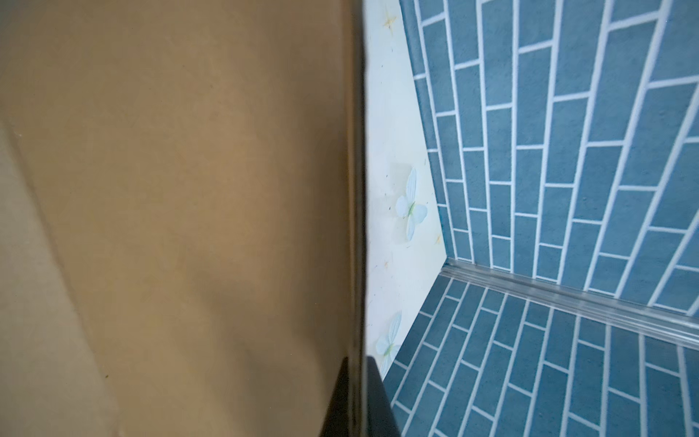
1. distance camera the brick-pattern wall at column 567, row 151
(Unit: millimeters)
354 millimeters
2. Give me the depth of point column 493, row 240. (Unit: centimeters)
53.5 centimeters
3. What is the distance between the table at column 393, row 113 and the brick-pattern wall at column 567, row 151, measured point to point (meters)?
0.254 meters
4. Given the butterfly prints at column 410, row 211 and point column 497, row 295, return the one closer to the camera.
the butterfly prints at column 410, row 211
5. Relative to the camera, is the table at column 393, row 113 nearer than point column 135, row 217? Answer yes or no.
no
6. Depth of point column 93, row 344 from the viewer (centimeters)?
10.3 centimeters
